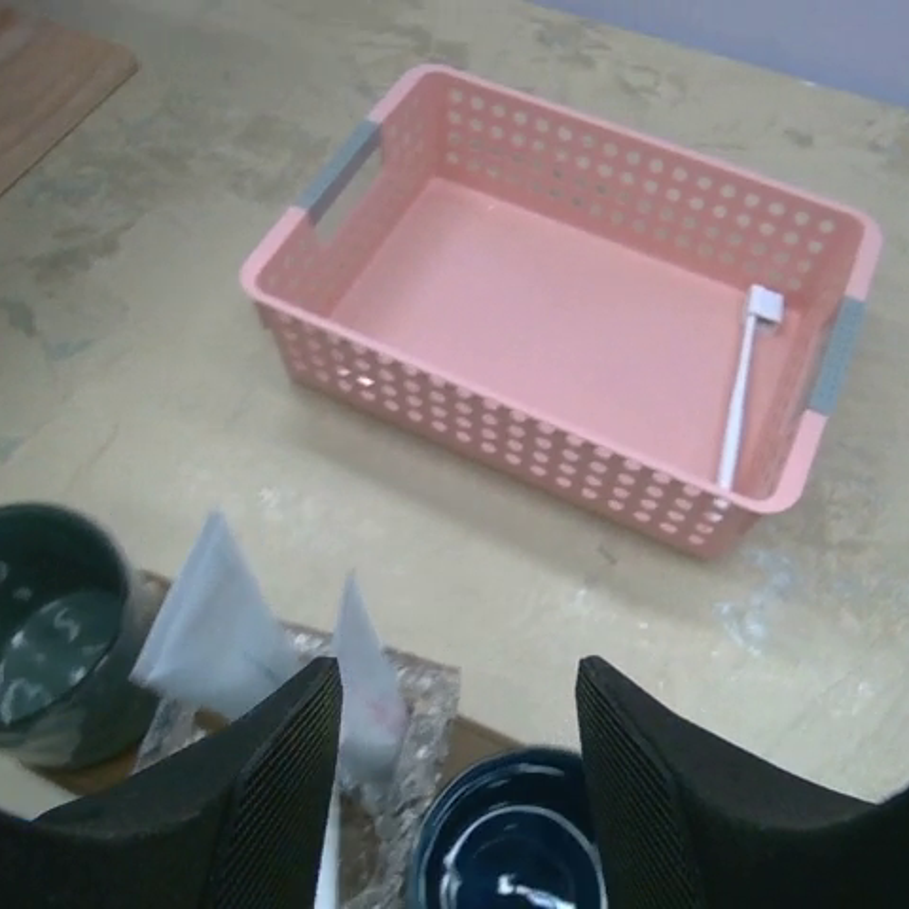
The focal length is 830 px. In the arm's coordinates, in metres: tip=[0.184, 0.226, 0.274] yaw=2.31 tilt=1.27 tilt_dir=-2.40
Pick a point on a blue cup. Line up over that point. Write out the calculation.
Blue cup: at (506, 851)
Where the gripper would land: (461, 804)
Gap right in the picture ~ 0.017 m
Gap up in the picture ~ -0.011 m
Picture right, in the arm's axes = (cos(yaw), sin(yaw)) = (cos(2.31), sin(2.31)) = (-0.674, 0.739)
Picture up, in the arm's axes = (-sin(yaw), cos(yaw)) = (-0.739, -0.674)
Move = gap right * picture right + gap up * picture up = 0.017 * (-0.674, 0.739) + (-0.011) * (-0.739, -0.674) = (-0.003, 0.020) m
Goal = tip + move = (0.184, 0.226) + (-0.003, 0.020) = (0.181, 0.246) m
Length of the move = sqrt((-0.003)**2 + 0.020**2) = 0.02022 m
Lined up before moving (within 0.02 m)? 0.02022 >= 0.02, so no
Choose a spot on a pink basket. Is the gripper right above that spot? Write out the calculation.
Pink basket: at (500, 302)
Where the gripper would land: (461, 804)
Gap right in the picture ~ 0.024 m
Gap up in the picture ~ 0.313 m
Picture right, in the arm's axes = (cos(yaw), sin(yaw)) = (cos(2.31), sin(2.31)) = (-0.674, 0.739)
Picture up, in the arm's axes = (-sin(yaw), cos(yaw)) = (-0.739, -0.674)
Move = gap right * picture right + gap up * picture up = 0.024 * (-0.674, 0.739) + 0.313 * (-0.739, -0.674) = (-0.247, -0.193) m
Goal = tip + move = (0.184, 0.226) + (-0.247, -0.193) = (-0.063, 0.033) m
Length of the move = sqrt((-0.247)**2 + (-0.193)**2) = 0.313 m
Lined up (within 0.02 m)? 0.313 >= 0.02, so no
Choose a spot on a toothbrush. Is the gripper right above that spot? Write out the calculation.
Toothbrush: at (767, 307)
Where the gripper would land: (461, 804)
Gap right in the picture ~ 0.190 m
Gap up in the picture ~ 0.300 m
Picture right, in the arm's axes = (cos(yaw), sin(yaw)) = (cos(2.31), sin(2.31)) = (-0.674, 0.739)
Picture up, in the arm's axes = (-sin(yaw), cos(yaw)) = (-0.739, -0.674)
Move = gap right * picture right + gap up * picture up = 0.190 * (-0.674, 0.739) + 0.300 * (-0.739, -0.674) = (-0.350, -0.062) m
Goal = tip + move = (0.184, 0.226) + (-0.350, -0.062) = (-0.166, 0.164) m
Length of the move = sqrt((-0.350)**2 + (-0.062)**2) = 0.355 m
Lined up (within 0.02 m)? 0.355 >= 0.02, so no
